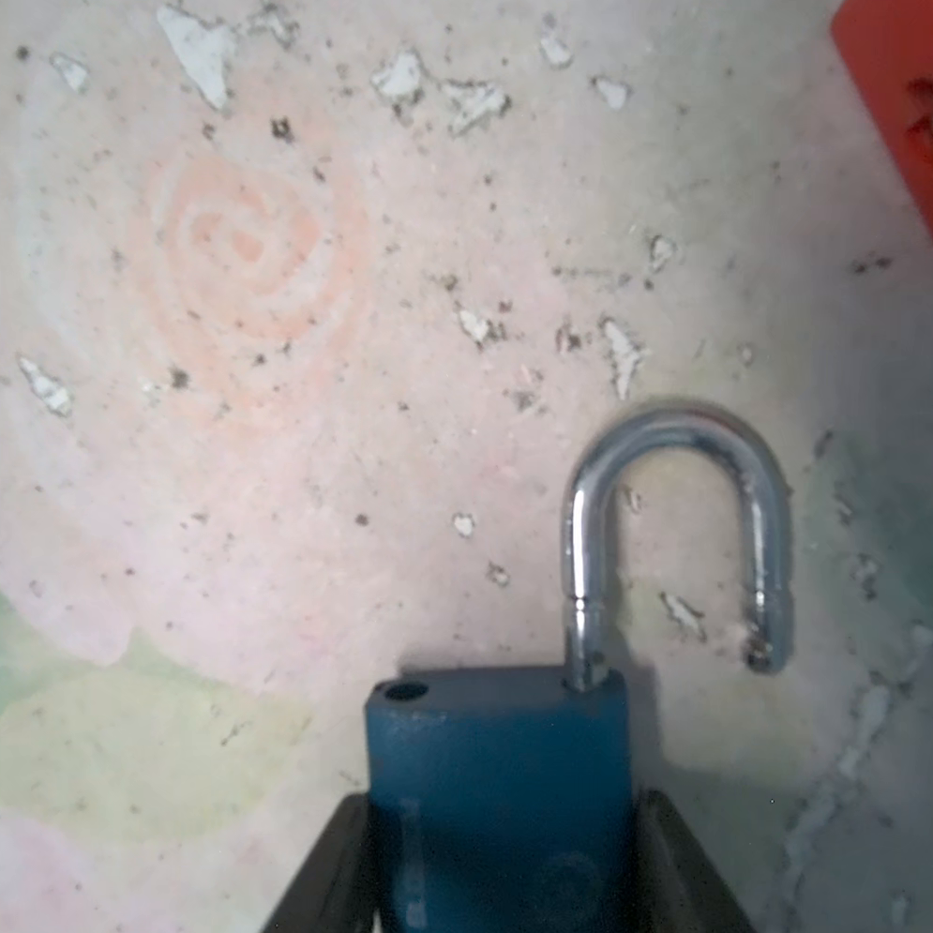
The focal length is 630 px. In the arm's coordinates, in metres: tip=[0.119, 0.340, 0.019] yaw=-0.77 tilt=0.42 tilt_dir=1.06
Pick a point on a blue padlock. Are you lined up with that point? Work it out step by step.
Blue padlock: at (502, 810)
Spot straight below the gripper: (490, 827)
Error right in the image ≈ 0.003 m
Error up in the image ≈ 0.007 m
Image right, in the arm's axes = (cos(yaw), sin(yaw)) = (cos(-0.77), sin(-0.77)) = (0.718, -0.696)
Image up, in the arm's axes = (-sin(yaw), cos(yaw)) = (0.696, 0.718)
Move = error right × image right + error up × image up = 0.003 × (0.718, -0.696) + 0.007 × (0.696, 0.718) = (0.007, 0.003) m
Target = tip + move = (0.119, 0.340) + (0.007, 0.003) = (0.126, 0.343) m
Distance to move = √(0.007² + 0.003²) = 0.008 m
Lined up (within 0.02 m)? 0.008 < 0.02, so yes
